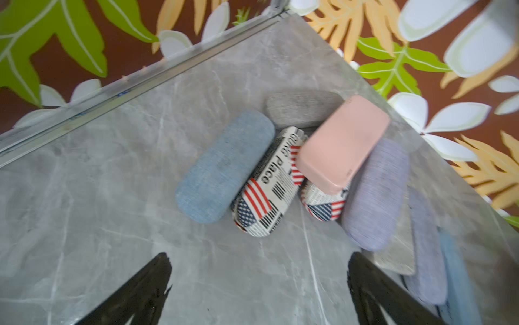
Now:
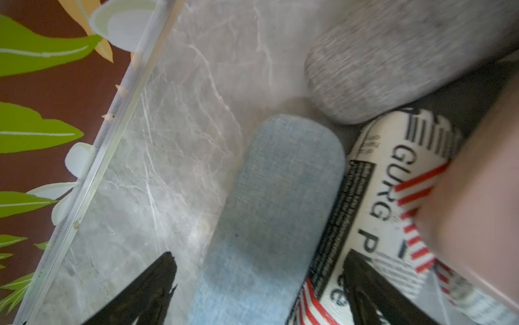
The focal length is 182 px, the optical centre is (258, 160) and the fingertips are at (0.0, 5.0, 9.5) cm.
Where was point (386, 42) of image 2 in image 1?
[292, 103]
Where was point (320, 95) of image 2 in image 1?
[269, 111]
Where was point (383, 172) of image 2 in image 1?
[287, 139]
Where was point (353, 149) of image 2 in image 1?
[277, 134]
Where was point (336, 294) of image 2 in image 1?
[264, 178]
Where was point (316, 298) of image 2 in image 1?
[255, 179]
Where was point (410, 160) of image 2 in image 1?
[295, 139]
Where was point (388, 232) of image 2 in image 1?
[286, 161]
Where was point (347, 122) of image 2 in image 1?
[277, 123]
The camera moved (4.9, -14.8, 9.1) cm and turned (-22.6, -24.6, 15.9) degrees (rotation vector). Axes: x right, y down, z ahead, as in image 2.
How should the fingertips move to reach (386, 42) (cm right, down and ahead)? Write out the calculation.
In image 1: (292, 103)
Lens distortion: small
With the camera's turn undone = (292, 103) rotated by (22.6, 24.6, -15.9) degrees = (370, -45)
Parallax in y = -45 - 42 = -87 px
Pixels from centre = -45 - 160 = -205 px
Depth = (focal length * move down - pixels from centre * move ahead) / parallax = (182 * (-14.8) - (-205) * 9.1) / (-87) = (-2693.6 - (-1865.5)) / (-87) = -828.1 / (-87) = 9.5 cm
Right of the camera ~ 6.7 cm
Down from the camera ~ -5.7 cm
Offset = (right, down, depth) - fingertips = (6.7, -5.7, 9.5) - (0.0, 5.0, 9.5) = (6.7, -10.7, 0.0) cm
Is that point where the fingertips would close? no
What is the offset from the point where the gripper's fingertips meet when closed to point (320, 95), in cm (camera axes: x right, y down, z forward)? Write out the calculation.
In image 1: (269, 111)
Lens distortion: small
With the camera's turn undone = (269, 111) rotated by (22.6, 24.6, -15.9) degrees = (335, -9)
Parallax in y = -9 - 95 = -104 px
Pixels from centre = -9 - 160 = -169 px
Depth = (focal length * move down - pixels from centre * move ahead) / parallax = (182 * (-14.8) - (-169) * 9.1) / (-104) = (-2693.6 - (-1537.9)) / (-104) = -1155.7 / (-104) = 11.1 cm
Right of the camera ~ 3.8 cm
Down from the camera ~ -3.7 cm
Offset = (right, down, depth) - fingertips = (3.8, -3.7, 11.1) - (0.0, 5.0, 9.5) = (3.8, -8.7, 1.6) cm
Is that point where the fingertips would close? no
